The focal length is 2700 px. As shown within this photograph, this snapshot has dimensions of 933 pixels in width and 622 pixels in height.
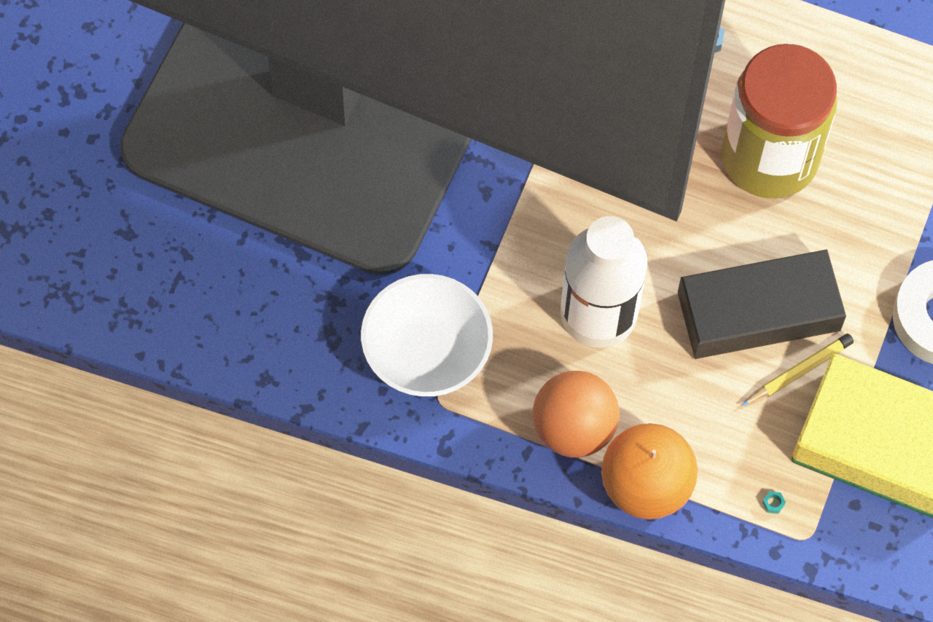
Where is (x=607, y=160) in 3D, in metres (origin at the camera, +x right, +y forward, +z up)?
(0.089, 1.711, 0.095)

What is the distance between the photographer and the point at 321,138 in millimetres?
1857

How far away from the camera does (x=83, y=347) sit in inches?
71.19

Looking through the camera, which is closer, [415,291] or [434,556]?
[415,291]

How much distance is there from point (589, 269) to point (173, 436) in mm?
1071

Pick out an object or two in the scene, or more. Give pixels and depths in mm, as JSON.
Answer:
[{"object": "pencil", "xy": [802, 368], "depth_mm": 1799}, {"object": "bottle", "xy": [603, 283], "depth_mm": 1723}]

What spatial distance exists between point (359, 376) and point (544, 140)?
21.0cm

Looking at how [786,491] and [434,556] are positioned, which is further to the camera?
[434,556]

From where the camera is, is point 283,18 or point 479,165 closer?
point 283,18

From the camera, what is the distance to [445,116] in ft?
5.754

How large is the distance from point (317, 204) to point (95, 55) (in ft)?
0.646

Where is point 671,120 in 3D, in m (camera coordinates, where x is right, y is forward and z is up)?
(0.123, 1.624, 0.115)

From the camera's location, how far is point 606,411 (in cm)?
174.1

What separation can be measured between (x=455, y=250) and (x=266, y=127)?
157mm

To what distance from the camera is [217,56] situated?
1880 millimetres

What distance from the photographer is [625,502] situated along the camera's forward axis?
173.0 centimetres

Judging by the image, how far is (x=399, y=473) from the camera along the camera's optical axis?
2.702 meters

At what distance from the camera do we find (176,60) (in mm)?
1879
